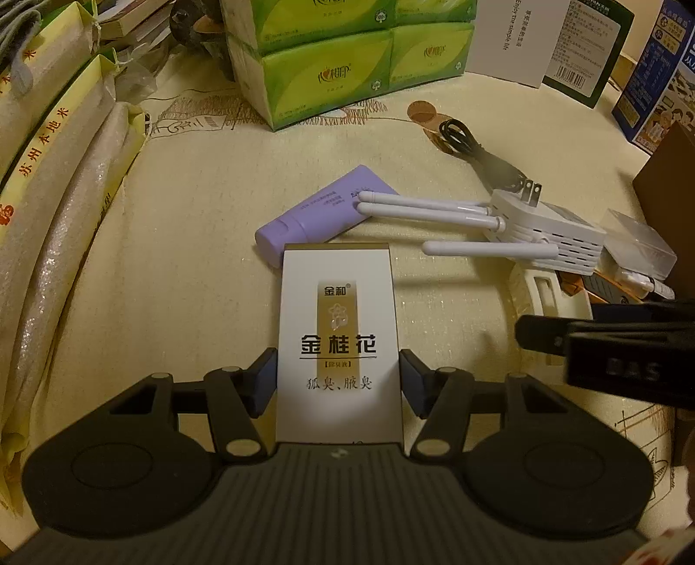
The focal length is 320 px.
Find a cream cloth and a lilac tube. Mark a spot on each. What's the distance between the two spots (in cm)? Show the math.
Cream cloth: pixel (195, 260), depth ~ 21.7 cm
Lilac tube: pixel (321, 217), depth ~ 20.8 cm
Offset across the image ~ 9.6 cm
Depth offset = 21.7 - 20.8 = 0.9 cm
Distance = sqrt(offset across the image**2 + depth offset**2) = sqrt(9.6**2 + 0.9**2) = 9.6 cm
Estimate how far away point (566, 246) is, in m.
0.171
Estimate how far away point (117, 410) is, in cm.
6.7
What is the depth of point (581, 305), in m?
0.178
